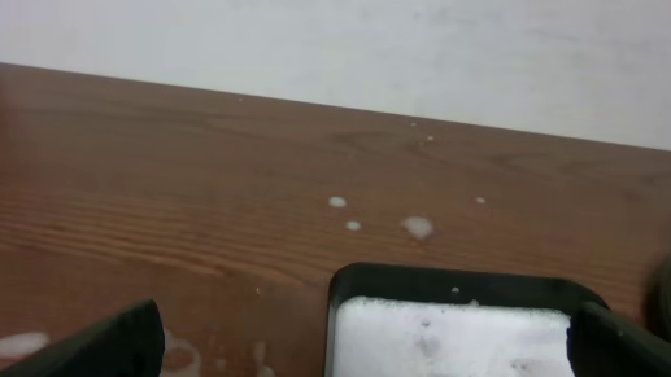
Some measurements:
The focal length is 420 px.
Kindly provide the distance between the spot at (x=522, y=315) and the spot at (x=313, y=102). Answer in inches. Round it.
Just about 16 inches.
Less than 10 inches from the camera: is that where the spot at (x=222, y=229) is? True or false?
false
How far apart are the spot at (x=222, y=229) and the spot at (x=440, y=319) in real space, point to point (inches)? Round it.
The distance is about 8 inches.
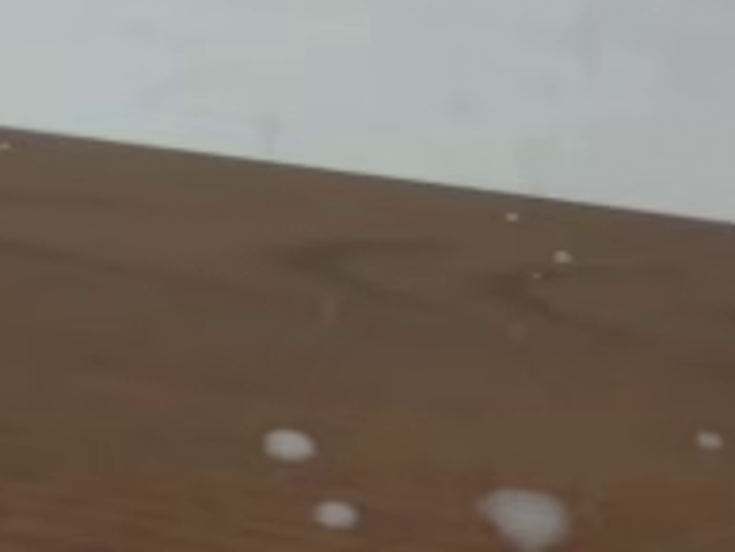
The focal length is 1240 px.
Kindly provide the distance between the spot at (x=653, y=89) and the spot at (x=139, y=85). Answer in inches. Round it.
Just about 9 inches.
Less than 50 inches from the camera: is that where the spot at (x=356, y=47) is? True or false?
true
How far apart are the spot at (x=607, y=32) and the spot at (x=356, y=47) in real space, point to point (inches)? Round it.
The distance is about 4 inches.
